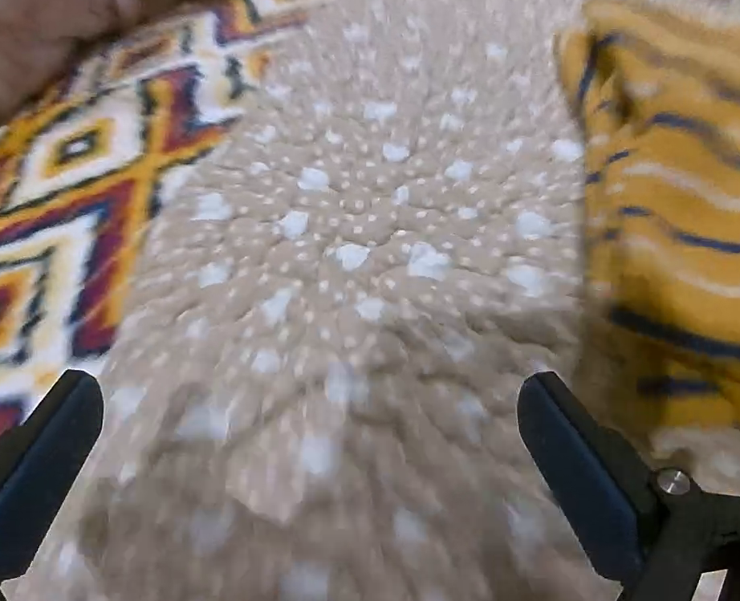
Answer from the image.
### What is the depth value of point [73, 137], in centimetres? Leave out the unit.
25.0

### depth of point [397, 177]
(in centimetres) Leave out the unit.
20.6

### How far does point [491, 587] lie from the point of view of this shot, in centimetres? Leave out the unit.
11.3

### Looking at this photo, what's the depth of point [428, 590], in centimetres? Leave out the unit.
11.2

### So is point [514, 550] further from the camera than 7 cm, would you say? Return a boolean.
True

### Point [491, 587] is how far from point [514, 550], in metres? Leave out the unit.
0.012

